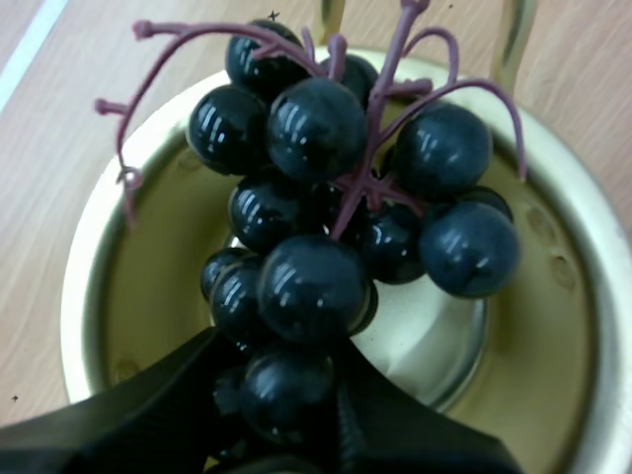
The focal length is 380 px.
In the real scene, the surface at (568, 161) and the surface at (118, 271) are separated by 5.4 in, point to point.
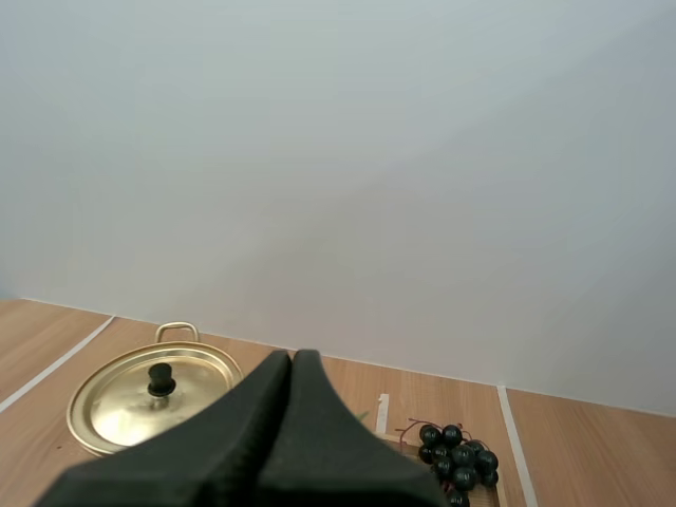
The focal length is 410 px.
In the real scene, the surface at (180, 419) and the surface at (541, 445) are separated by 16.6 in, point to point.
